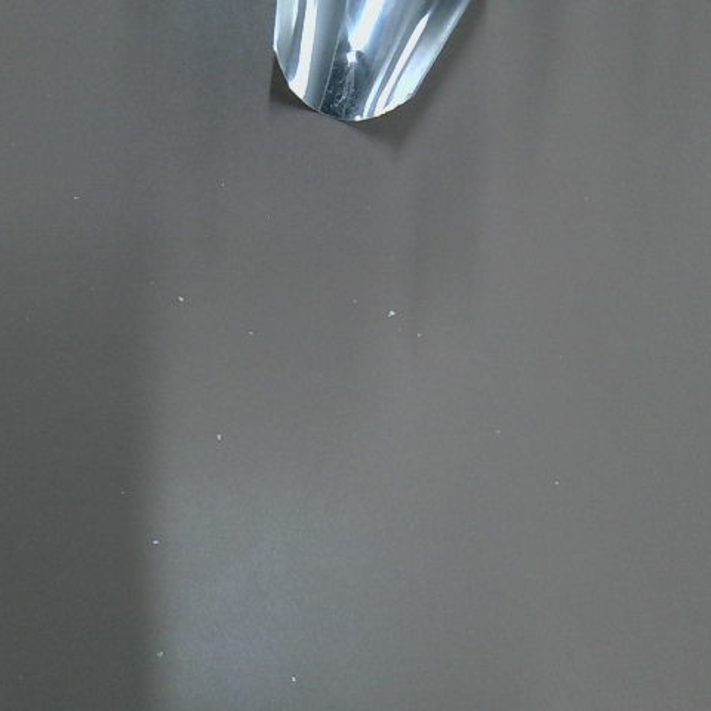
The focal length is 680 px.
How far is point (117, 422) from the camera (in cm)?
33.3
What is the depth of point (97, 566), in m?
0.336
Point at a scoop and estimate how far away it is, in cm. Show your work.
Pixel: (356, 58)
Opposite edges: (277, 60), (434, 60)
Span in pixels = 434 - 277 = 157 px
Actual span ≈ 7.3 cm
Distance from the camera = focal length × actual span / span in pixels = 680 × 7.3 / 157 = 31.6 cm
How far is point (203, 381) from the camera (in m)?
0.335
